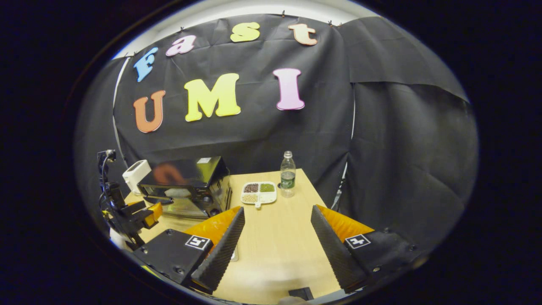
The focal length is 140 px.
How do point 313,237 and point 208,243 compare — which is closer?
point 208,243

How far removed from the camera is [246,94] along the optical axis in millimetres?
693

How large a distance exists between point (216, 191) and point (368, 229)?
16.78 inches

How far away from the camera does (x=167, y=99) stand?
2.015ft

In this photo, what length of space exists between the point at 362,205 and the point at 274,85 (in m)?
1.04

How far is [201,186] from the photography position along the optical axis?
34.8 centimetres

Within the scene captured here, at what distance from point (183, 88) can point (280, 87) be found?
1.987 ft

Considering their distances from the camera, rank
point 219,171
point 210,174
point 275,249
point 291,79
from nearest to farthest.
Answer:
point 275,249 → point 210,174 → point 219,171 → point 291,79

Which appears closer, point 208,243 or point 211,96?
point 208,243

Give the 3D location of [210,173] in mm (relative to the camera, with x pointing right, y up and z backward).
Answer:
(-208, -67, -420)

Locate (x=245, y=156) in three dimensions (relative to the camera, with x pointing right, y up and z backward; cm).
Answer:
(-16.6, -0.5, -82.6)

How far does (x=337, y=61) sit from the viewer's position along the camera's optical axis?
0.61 m

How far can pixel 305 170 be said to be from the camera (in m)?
0.91

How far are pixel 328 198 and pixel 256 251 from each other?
3.045 ft

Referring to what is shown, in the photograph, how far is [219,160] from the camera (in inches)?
20.30

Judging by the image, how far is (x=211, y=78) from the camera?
629 millimetres

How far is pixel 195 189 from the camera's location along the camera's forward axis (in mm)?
348
